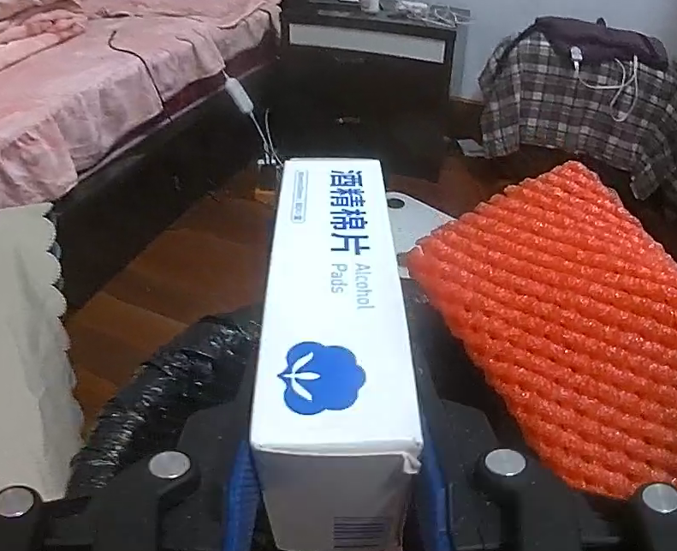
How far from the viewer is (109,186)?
3.362 ft

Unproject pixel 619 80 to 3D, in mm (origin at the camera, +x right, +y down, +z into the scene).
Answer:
(782, -524, 1230)

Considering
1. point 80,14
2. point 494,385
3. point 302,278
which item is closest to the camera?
point 302,278

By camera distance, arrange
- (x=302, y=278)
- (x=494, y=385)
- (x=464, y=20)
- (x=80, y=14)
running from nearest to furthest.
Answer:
(x=302, y=278), (x=494, y=385), (x=80, y=14), (x=464, y=20)

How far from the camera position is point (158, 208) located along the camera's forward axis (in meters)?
1.222

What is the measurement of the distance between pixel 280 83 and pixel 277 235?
1.458 meters

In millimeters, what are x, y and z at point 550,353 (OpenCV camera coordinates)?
(73, 28, 171)

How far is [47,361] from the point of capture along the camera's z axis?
1.052 ft

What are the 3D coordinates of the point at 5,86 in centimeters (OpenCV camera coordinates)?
(-69.8, -37.8, 88.3)

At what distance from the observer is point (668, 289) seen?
0.549 ft

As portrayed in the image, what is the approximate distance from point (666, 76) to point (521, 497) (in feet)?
5.135

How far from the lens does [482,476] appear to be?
0.079 m

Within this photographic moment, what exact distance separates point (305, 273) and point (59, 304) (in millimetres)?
347

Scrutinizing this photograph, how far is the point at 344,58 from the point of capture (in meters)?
1.360

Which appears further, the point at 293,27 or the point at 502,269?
the point at 293,27

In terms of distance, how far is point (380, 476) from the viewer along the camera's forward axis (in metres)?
0.094

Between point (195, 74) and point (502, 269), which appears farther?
point (195, 74)

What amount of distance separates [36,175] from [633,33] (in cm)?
155.8

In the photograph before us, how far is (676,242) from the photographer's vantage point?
127.2 cm

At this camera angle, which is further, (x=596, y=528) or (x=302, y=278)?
(x=302, y=278)

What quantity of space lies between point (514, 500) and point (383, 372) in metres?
0.037

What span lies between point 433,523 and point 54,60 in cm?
126.3

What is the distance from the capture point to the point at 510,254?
195 mm
